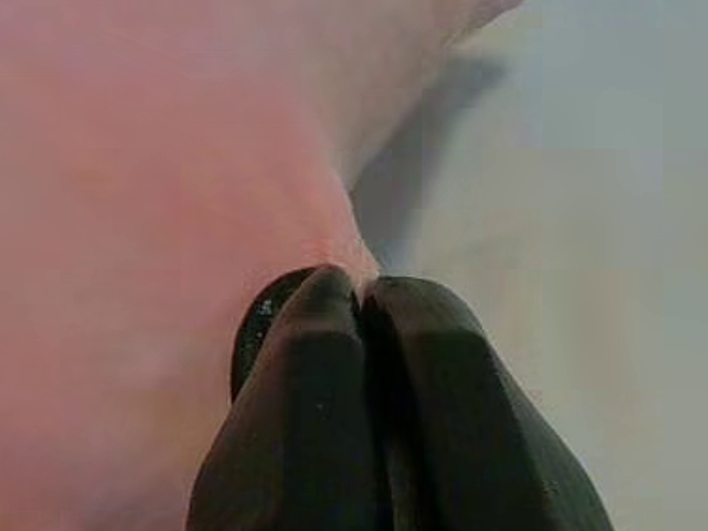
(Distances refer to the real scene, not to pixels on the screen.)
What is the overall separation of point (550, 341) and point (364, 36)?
0.430 feet

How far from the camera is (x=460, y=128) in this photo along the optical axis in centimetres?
36.0

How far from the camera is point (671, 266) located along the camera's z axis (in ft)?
1.00

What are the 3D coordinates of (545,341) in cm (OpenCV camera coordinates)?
(6.7, 2.7, 28.1)

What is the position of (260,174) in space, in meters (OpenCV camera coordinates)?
(-0.016, -0.015, 0.127)

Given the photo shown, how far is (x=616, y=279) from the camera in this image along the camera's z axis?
0.984ft

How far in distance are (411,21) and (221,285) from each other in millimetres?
160

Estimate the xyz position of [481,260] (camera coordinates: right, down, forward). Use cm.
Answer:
(4.9, -0.2, 30.6)

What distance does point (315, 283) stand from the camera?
3.66 inches

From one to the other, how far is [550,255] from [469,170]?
5.6cm

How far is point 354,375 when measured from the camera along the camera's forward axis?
0.07m

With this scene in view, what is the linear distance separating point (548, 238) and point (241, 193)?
0.21 meters

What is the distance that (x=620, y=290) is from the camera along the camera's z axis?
0.30m

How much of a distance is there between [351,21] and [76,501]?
15.1 centimetres

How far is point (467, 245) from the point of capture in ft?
1.02

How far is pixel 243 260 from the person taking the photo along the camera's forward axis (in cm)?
11.3

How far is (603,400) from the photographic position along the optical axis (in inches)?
10.42
